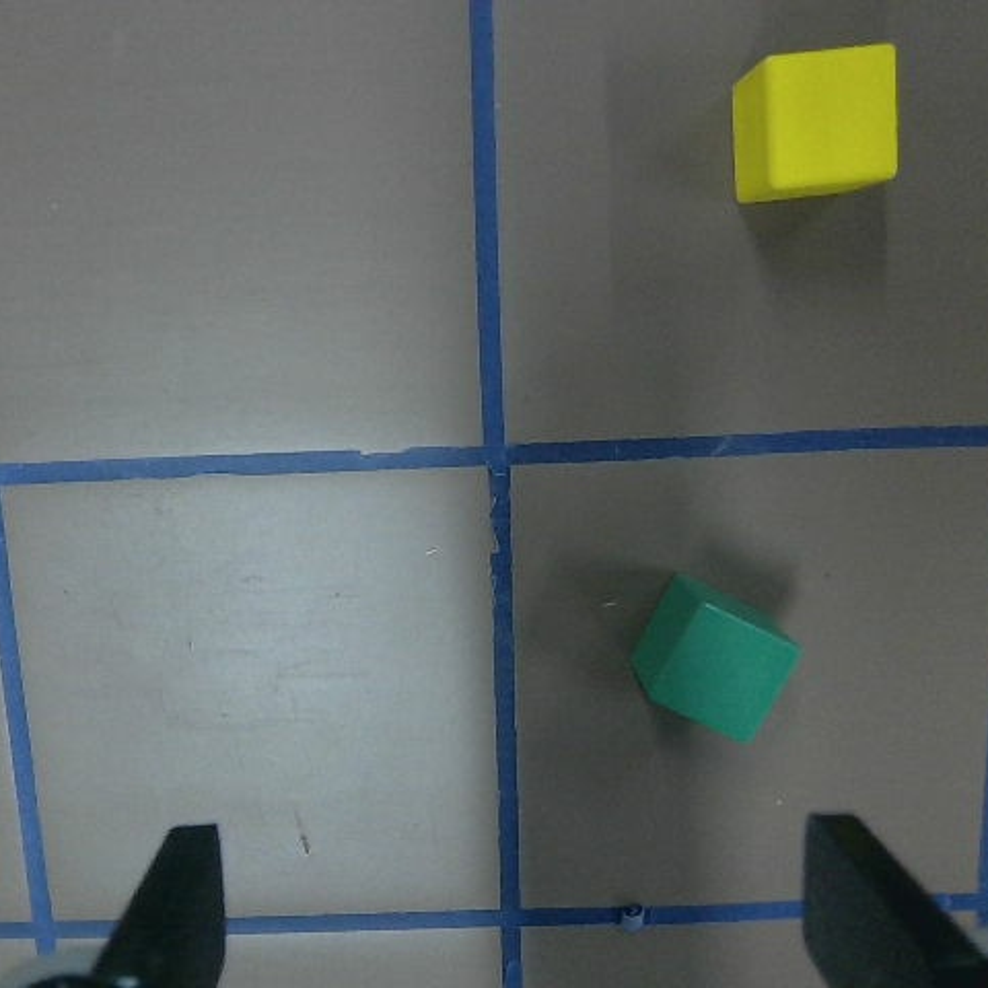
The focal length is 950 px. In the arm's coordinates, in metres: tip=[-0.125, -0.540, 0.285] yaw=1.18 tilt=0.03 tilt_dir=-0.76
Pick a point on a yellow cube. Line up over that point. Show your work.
Yellow cube: pixel (812, 112)
Where the gripper would land: (469, 531)
Gap right in the picture: about 0.133 m
Gap up in the picture: about 0.171 m
Picture right, in the arm's axes = (cos(yaw), sin(yaw)) = (cos(1.18), sin(1.18)) = (0.381, 0.925)
Picture up, in the arm's axes = (-sin(yaw), cos(yaw)) = (-0.925, 0.381)
Move = gap right * picture right + gap up * picture up = 0.133 * (0.381, 0.925) + 0.171 * (-0.925, 0.381) = (-0.108, 0.188) m
Target = tip + move = (-0.125, -0.540) + (-0.108, 0.188) = (-0.233, -0.352) m
Length of the move = sqrt((-0.108)^2 + 0.188^2) = 0.217 m
Already lined up (within 0.02 m)? 0.217 >= 0.02, so no
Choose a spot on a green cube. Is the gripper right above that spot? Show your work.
Green cube: pixel (711, 659)
Where the gripper would land: (469, 531)
Gap right in the picture: about 0.101 m
Gap up in the picture: about -0.049 m
Picture right, in the arm's axes = (cos(yaw), sin(yaw)) = (cos(1.18), sin(1.18)) = (0.381, 0.925)
Picture up, in the arm's axes = (-sin(yaw), cos(yaw)) = (-0.925, 0.381)
Move = gap right * picture right + gap up * picture up = 0.101 * (0.381, 0.925) + (-0.049) * (-0.925, 0.381) = (0.084, 0.075) m
Target = tip + move = (-0.125, -0.540) + (0.084, 0.075) = (-0.041, -0.465) m
Length of the move = sqrt(0.084^2 + 0.075^2) = 0.113 m
Lined up (within 0.02 m)? 0.113 >= 0.02, so no
